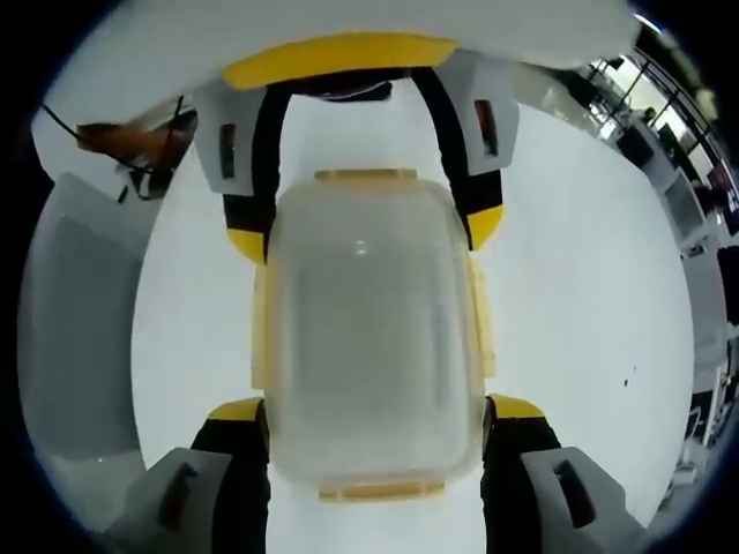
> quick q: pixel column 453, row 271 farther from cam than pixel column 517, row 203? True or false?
False.
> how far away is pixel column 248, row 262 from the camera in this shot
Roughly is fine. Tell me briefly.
Maybe 0.19m.
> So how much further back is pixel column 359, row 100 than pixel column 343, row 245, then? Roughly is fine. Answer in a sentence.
Pixel column 359, row 100 is 0.12m farther back.
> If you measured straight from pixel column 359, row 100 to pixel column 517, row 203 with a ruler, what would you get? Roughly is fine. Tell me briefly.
roughly 0.25m
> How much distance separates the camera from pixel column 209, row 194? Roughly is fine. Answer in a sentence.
It's about 0.22m away.
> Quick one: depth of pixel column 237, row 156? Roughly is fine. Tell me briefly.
0.08m.
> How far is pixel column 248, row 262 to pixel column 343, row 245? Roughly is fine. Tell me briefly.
Estimated: 0.10m.
